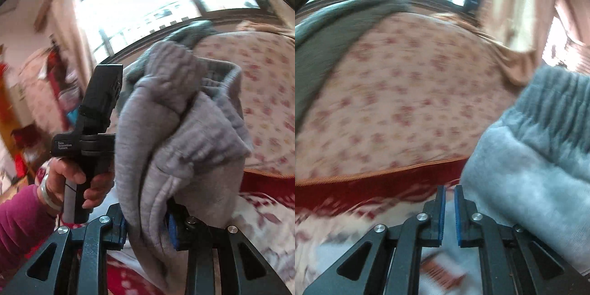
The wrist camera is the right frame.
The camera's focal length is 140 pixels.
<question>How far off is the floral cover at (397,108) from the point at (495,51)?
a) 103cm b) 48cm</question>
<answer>b</answer>
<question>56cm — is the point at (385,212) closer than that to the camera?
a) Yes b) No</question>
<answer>a</answer>
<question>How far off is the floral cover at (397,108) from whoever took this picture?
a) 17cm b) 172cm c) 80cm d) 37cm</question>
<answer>d</answer>
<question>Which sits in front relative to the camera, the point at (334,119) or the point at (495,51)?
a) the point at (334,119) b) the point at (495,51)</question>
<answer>a</answer>
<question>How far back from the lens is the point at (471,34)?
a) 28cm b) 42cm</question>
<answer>b</answer>
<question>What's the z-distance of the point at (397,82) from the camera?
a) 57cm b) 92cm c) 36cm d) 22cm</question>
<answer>c</answer>
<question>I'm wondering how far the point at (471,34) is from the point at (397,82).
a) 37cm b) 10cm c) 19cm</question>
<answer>a</answer>
